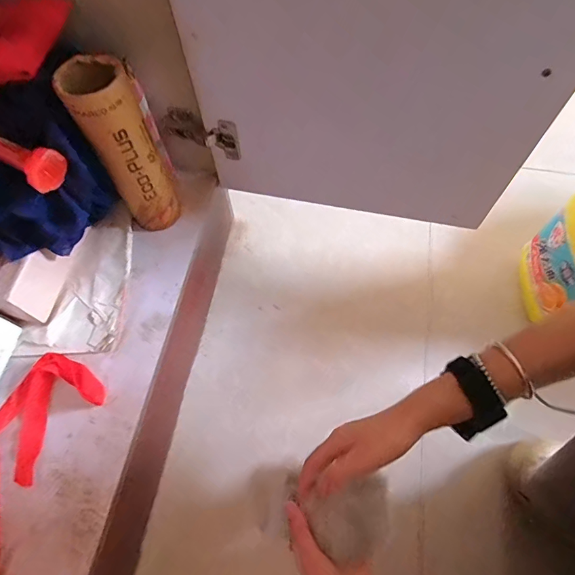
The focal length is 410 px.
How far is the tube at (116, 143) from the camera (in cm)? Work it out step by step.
Endpoints: (76, 54), (178, 220)
Real size ≈ 22.1 cm
Size in pixels = √((178 − 76)² + (220 − 54)²) = 195 px
Depth = focal length × real size ÷ size in pixels = 410 × 22.1 ÷ 195 = 46.5 cm
